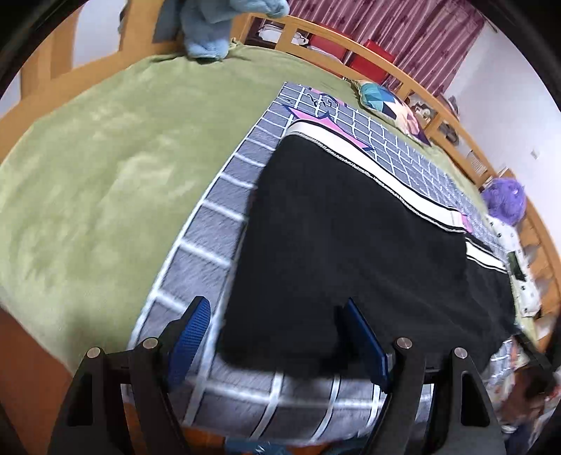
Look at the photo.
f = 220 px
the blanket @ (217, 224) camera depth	5.9 inches
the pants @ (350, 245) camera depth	6.6 inches
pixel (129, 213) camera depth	5.1 inches
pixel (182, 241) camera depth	5.3 inches
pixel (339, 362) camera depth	4.9 inches
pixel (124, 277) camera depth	4.1 inches
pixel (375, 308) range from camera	5.7 inches
